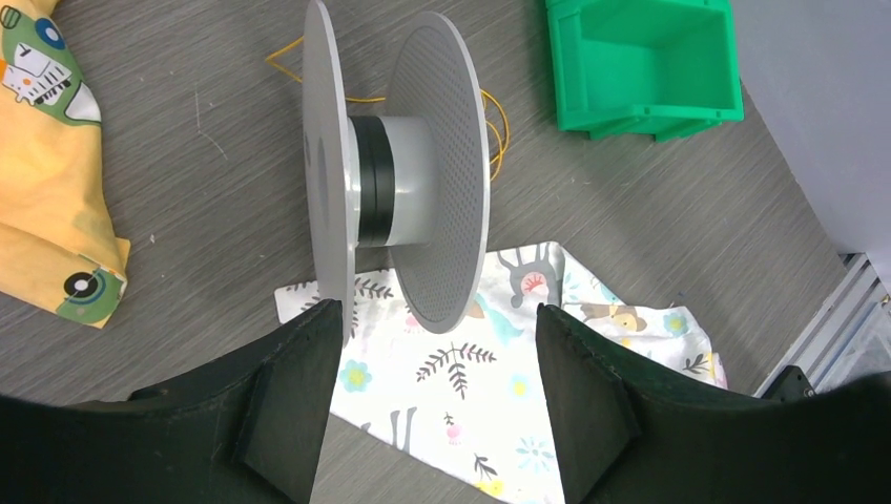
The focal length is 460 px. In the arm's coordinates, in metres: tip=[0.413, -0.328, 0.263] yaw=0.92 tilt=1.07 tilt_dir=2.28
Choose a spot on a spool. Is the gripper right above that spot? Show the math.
Spool: at (397, 165)
Spot straight below the gripper: (342, 319)
Error right in the image: about 0.009 m
Error up in the image: about 0.082 m
Image right, in the arm's axes = (cos(yaw), sin(yaw)) = (cos(0.92), sin(0.92)) = (0.606, 0.796)
Image up, in the arm's axes = (-sin(yaw), cos(yaw)) = (-0.796, 0.606)
Move = error right * image right + error up * image up = 0.009 * (0.606, 0.796) + 0.082 * (-0.796, 0.606) = (-0.060, 0.057) m
New position = tip + move = (0.413, -0.328) + (-0.060, 0.057) = (0.353, -0.271) m
Length of the move = sqrt((-0.060)^2 + 0.057^2) = 0.083 m
Lined up (within 0.02 m)? 0.083 >= 0.02, so no
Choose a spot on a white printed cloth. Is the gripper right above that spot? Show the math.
White printed cloth: at (440, 393)
Spot straight below the gripper: (342, 319)
Error right in the image: about 0.086 m
Error up in the image: about -0.063 m
Image right, in the arm's axes = (cos(yaw), sin(yaw)) = (cos(0.92), sin(0.92)) = (0.606, 0.796)
Image up, in the arm's axes = (-sin(yaw), cos(yaw)) = (-0.796, 0.606)
Move = error right * image right + error up * image up = 0.086 * (0.606, 0.796) + (-0.063) * (-0.796, 0.606) = (0.102, 0.030) m
New position = tip + move = (0.413, -0.328) + (0.102, 0.030) = (0.515, -0.298) m
Length of the move = sqrt(0.102^2 + 0.030^2) = 0.106 m
Lined up (within 0.02 m)? 0.106 >= 0.02, so no
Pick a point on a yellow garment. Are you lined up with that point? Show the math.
Yellow garment: at (63, 254)
Spot straight below the gripper: (342, 319)
Error right in the image: about -0.185 m
Error up in the image: about 0.041 m
Image right, in the arm's axes = (cos(yaw), sin(yaw)) = (cos(0.92), sin(0.92)) = (0.606, 0.796)
Image up, in the arm's axes = (-sin(yaw), cos(yaw)) = (-0.796, 0.606)
Move = error right * image right + error up * image up = -0.185 * (0.606, 0.796) + 0.041 * (-0.796, 0.606) = (-0.145, -0.122) m
New position = tip + move = (0.413, -0.328) + (-0.145, -0.122) = (0.268, -0.450) m
Length of the move = sqrt((-0.145)^2 + (-0.122)^2) = 0.189 m
Lined up (within 0.02 m)? 0.189 >= 0.02, so no
